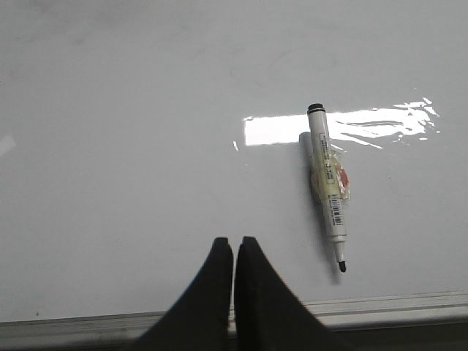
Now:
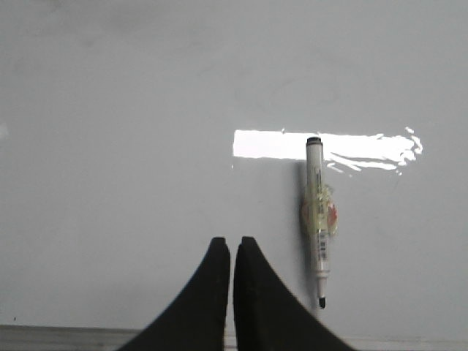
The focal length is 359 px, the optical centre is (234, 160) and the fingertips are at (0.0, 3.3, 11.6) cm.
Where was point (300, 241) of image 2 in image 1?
[313, 209]
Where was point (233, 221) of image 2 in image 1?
[244, 200]
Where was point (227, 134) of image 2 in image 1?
[229, 117]
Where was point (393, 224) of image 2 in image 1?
[409, 183]
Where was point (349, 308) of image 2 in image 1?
[371, 269]
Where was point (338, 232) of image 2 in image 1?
[351, 196]
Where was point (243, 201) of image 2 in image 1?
[251, 179]
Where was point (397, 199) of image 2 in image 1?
[411, 158]
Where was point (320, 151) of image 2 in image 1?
[323, 117]
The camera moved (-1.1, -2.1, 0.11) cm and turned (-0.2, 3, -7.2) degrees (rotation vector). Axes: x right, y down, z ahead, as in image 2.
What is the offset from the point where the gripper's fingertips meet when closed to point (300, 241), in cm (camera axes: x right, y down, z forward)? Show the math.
In image 1: (313, 209)
Lens distortion: small
Corrected for the turn = (313, 209) rotated by (0.2, -3, 7.2) degrees = (287, 216)
Disparity in y = 216 − 241 = -25 px
Pixels from centre = 216 − 160 = 56 px
Depth = (focal length × move down − pixels from centre × move ahead) / disparity = (359 × (-2.1) − 56 × 0.11) / (-25) = (-753.9 − 6.16) / (-25) = -760.06 / (-25) = 30.4 cm
Right of the camera = (x − centre x) × depth / focal length = (300 − 234) × 30.4 / 359 = 5.6 cm
Down from the camera = (y − centre y) × depth / focal length = (241 − 160) × 30.4 / 359 = 6.9 cm
From the fingertips = (right, down, depth) − fingertips = (5.6, 6.9, 30.4) − (0.0, 3.3, 11.6) = (5.6, 3.6, 18.8) cm
Between the fingers? no
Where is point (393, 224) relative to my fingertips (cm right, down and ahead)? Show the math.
In image 1: (409, 183)
Lens distortion: small
Corrected for the turn = (409, 183) rotated by (0.2, -3, 7.2) degrees = (382, 201)
Disparity in y = 201 − 224 = -23 px
Pixels from centre = 201 − 160 = 41 px
Depth = (focal length × move down − pixels from centre × move ahead) / disparity = (359 × (-2.1) − 41 × 0.11) / (-23) = (-753.9 − 4.51) / (-23) = -758.41 / (-23) = 33.0 cm
Right of the camera ≈ 14.5 cm
Down from the camera ≈ 5.7 cm
From the fingertips = (right, down, depth) − fingertips = (14.5, 5.7, 33.0) − (0.0, 3.3, 11.6) = (14.5, 2.4, 21.4) cm
Between the fingers? no
